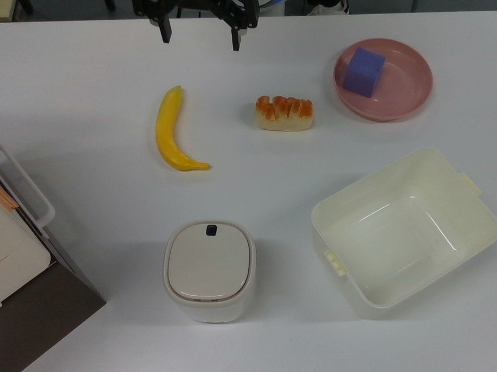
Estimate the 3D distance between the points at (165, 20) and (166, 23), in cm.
0.6
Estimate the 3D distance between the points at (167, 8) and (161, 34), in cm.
5.8
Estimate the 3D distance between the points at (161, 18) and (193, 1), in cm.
5.3
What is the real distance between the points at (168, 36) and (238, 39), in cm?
9.3
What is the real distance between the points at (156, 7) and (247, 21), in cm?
11.4
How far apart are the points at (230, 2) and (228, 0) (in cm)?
0.4
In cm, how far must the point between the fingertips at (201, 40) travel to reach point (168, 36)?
4.3
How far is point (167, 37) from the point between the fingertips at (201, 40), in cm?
4.4
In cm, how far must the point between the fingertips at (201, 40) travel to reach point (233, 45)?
4.6
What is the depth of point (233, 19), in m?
0.604
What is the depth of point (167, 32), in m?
0.646
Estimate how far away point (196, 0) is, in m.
0.586
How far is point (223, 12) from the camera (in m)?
0.591
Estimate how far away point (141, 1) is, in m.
0.594
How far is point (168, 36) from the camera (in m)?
0.656
